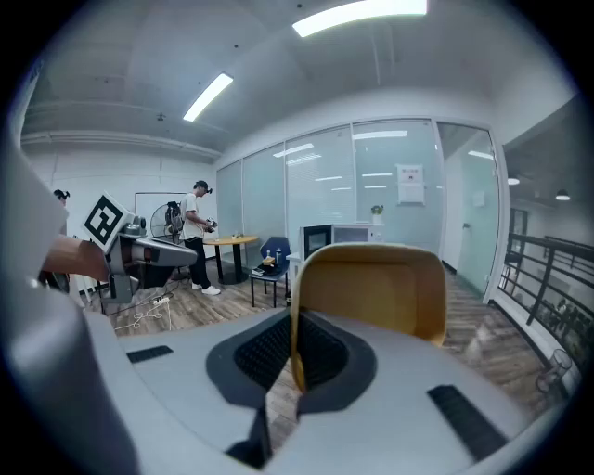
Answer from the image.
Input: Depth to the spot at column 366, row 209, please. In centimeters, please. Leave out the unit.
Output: 166.4
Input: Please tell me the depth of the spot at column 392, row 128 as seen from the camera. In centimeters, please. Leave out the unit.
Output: 133.3
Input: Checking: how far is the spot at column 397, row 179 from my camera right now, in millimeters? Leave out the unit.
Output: 1422
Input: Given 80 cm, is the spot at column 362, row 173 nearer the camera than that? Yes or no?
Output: no
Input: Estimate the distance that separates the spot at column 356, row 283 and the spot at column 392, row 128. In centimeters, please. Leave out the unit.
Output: 221.9
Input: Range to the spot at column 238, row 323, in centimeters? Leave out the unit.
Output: 7.9
